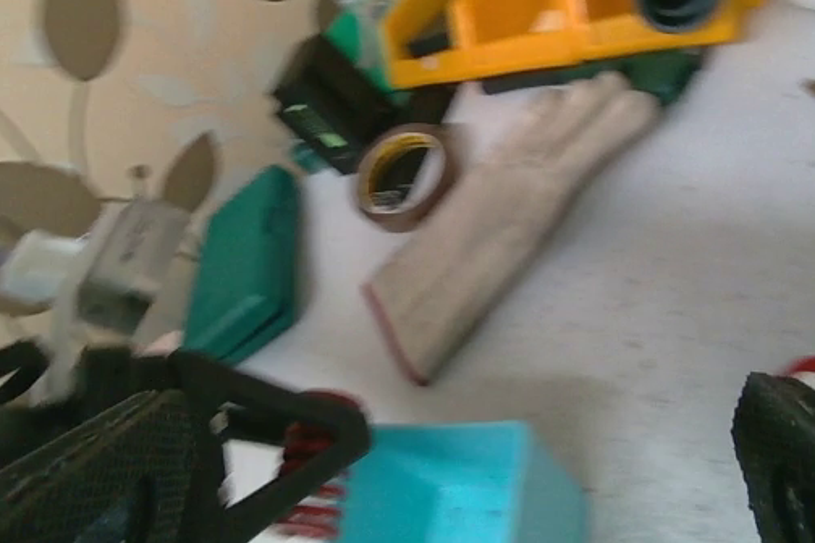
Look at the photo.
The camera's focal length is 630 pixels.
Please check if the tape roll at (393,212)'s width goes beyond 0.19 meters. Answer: nope
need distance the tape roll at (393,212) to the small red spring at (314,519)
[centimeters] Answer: 30.8
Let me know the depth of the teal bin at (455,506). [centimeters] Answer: 34.2
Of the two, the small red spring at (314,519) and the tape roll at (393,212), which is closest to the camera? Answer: small red spring
